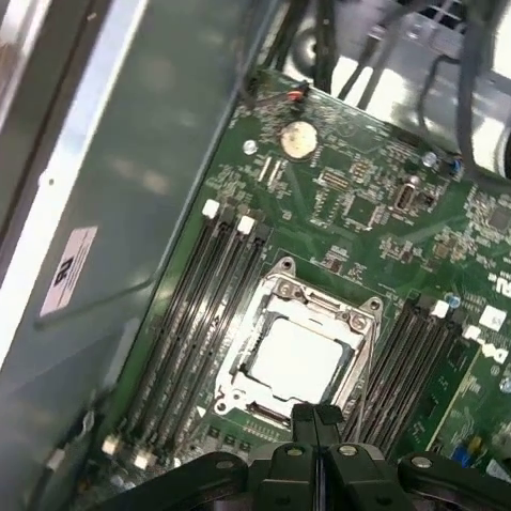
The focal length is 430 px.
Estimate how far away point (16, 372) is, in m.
0.133
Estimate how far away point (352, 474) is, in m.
0.099
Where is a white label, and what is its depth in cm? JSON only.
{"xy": [75, 253], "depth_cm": 13.7}
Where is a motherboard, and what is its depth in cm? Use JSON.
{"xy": [344, 275], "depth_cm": 25.0}
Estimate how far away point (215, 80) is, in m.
0.196
